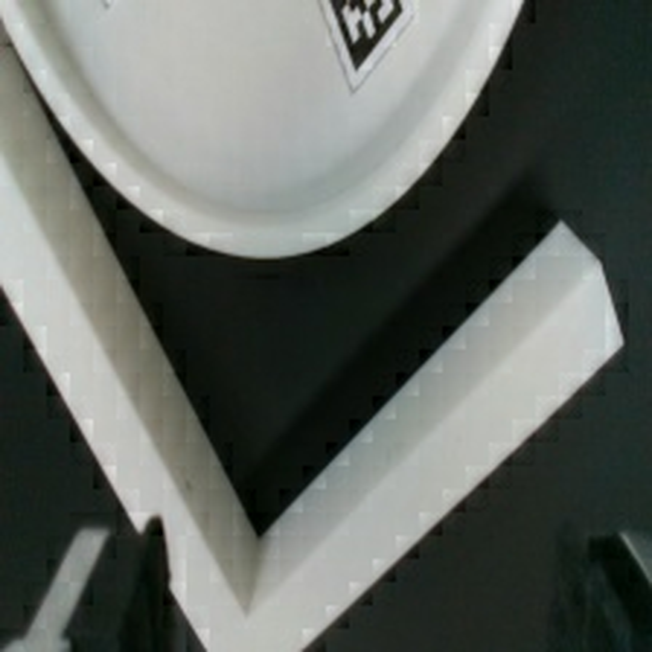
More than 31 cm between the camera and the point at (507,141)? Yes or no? no
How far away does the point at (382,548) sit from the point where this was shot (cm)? 18.1 cm
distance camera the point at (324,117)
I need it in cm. 17.1 cm
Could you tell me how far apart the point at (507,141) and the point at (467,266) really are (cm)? 3.0 cm
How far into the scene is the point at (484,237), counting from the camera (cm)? 18.1 cm
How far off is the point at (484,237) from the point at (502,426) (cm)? 4.2 cm
